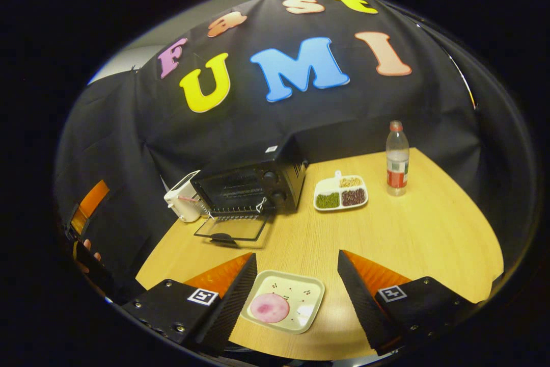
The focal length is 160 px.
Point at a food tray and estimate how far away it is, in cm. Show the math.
Position in the image: (328, 186)
Endpoints: (314, 193), (365, 185)
Size in pixels = sqrt((365 - 314)^2 + (193 - 185)^2) = 52 px
Actual size ≈ 15.6 cm
Distance = focal length * actual size / size in pixels = 160 * 15.6 / 52 = 48.0 cm
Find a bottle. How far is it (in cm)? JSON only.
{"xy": [396, 141], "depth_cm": 31.1}
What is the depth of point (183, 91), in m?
0.510
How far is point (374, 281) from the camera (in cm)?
8.4
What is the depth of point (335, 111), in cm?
54.3
